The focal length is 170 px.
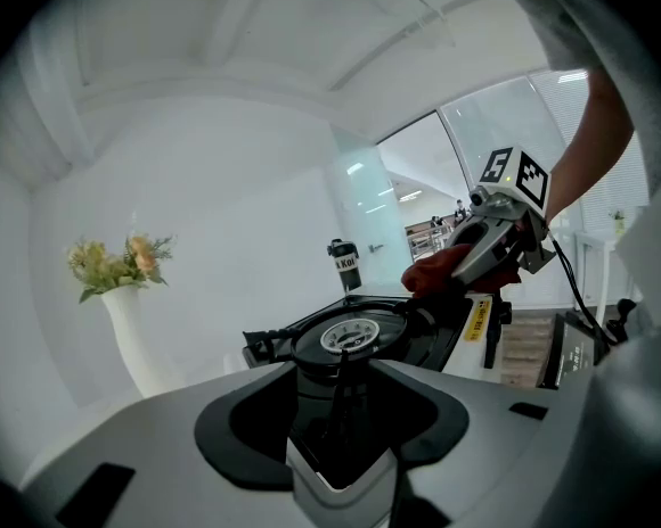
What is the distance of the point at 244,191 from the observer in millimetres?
996

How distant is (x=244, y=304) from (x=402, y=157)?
8.673 ft

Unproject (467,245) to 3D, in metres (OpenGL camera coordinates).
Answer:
(0.169, 0.026, -0.181)

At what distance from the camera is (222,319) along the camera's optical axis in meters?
0.827

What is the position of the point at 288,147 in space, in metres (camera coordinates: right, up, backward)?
(-0.327, 0.931, -1.226)

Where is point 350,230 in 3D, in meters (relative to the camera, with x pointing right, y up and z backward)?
(0.176, 0.300, -1.519)

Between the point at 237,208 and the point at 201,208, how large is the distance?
0.212 metres

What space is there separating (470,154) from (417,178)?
1390 millimetres

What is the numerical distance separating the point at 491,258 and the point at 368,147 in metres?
2.257

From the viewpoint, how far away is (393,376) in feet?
0.216

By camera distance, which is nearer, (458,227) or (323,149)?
(458,227)

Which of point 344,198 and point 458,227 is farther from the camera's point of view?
point 344,198

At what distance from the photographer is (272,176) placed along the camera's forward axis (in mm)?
1124

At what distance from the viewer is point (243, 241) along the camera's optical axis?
3.154 feet

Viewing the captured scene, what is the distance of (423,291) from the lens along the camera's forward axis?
0.672ft

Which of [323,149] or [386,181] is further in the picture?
[386,181]

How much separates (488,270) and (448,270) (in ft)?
0.158

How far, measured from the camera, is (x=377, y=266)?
5.504 ft

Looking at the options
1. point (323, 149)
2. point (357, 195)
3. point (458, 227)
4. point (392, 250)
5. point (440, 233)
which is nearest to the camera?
point (458, 227)

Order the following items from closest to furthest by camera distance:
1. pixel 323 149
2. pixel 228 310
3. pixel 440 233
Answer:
pixel 228 310 → pixel 323 149 → pixel 440 233

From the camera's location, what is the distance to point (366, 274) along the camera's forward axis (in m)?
1.564

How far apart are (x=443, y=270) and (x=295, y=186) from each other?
4.139 ft

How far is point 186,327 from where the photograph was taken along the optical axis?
0.703 metres
